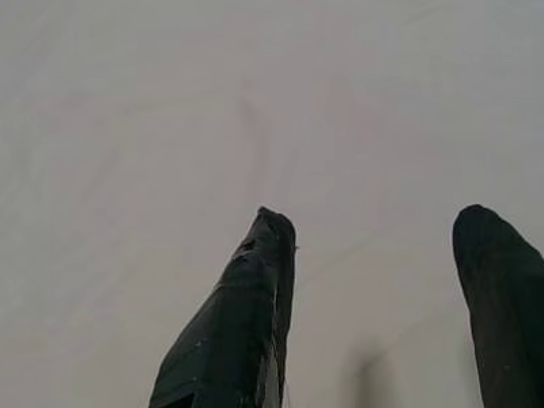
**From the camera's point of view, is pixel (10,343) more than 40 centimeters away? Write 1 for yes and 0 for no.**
0

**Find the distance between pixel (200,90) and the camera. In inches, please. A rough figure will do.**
Estimated at 14 inches.

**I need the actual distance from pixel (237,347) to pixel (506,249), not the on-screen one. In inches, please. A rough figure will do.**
Somewhere around 2 inches.

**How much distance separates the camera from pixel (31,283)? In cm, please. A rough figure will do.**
Roughly 32 centimeters from the viewpoint.

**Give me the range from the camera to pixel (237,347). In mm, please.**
Its depth is about 69 millimeters.

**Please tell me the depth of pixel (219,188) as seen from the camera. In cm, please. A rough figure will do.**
I'd estimate 29 centimeters.

